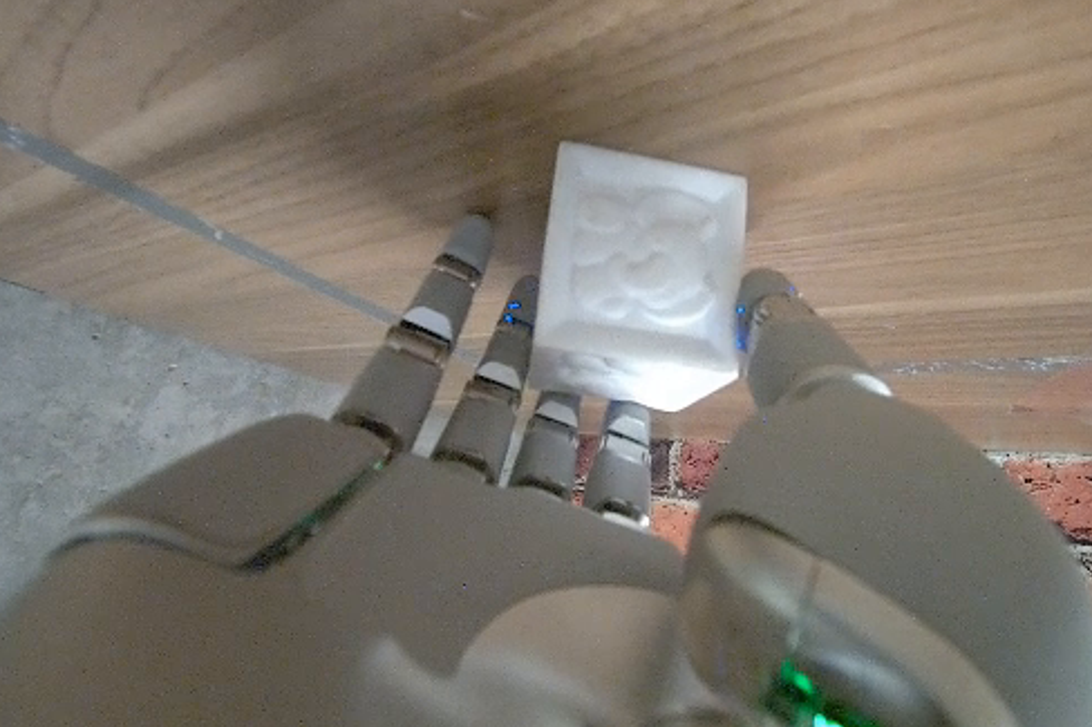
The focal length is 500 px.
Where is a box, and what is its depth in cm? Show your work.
Pixel: (638, 271)
Endpoints: (543, 266), (734, 292)
Size in pixels = sqrt((734 - 543)^2 + (292 - 266)^2) = 193 px
True size: about 4.6 cm
Distance from the camera = focal length * true size / size in pixels = 500 * 4.6 / 193 = 11.9 cm
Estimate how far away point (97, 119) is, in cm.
14.6
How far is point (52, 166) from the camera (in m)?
0.173
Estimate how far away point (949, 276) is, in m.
0.175
